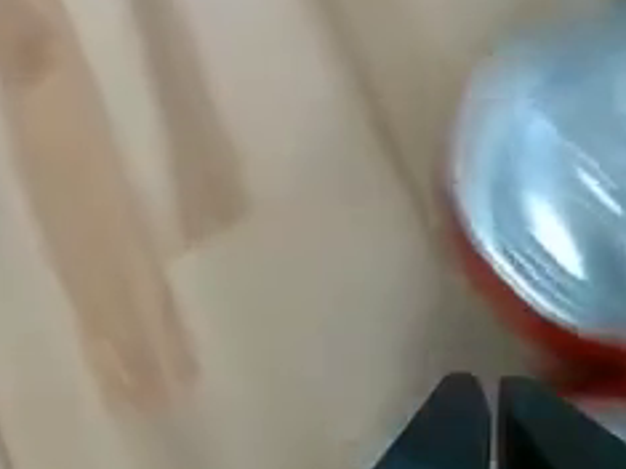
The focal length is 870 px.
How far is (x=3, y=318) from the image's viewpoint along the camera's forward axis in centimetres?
36.0

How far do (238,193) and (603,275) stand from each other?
214mm

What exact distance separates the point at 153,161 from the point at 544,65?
0.229 metres

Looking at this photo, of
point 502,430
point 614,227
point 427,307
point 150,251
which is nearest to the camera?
point 502,430

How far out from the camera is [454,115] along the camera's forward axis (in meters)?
0.317

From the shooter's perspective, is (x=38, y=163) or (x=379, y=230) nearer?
(x=379, y=230)

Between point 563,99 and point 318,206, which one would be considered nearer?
point 563,99

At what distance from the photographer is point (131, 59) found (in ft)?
1.176

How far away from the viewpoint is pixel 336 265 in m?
0.323

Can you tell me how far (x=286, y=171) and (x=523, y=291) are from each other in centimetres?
19.9

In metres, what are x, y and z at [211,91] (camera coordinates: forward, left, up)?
(0.347, 0.038, 0.055)

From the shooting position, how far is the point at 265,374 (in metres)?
0.326

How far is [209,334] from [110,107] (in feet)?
0.327

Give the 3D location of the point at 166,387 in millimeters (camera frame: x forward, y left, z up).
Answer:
(337, 55, -59)

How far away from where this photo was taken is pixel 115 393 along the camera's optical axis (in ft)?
1.124

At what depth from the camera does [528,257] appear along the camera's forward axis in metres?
0.142

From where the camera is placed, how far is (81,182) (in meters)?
0.358

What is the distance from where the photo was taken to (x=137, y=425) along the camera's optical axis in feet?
1.110

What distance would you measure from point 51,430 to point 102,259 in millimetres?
69

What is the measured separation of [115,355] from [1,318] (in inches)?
2.04

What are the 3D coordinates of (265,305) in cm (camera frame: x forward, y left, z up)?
(32.9, 1.7, -2.7)

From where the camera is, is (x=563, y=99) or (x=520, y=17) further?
(x=520, y=17)

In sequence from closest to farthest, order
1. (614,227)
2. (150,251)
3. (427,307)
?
1. (614,227)
2. (427,307)
3. (150,251)
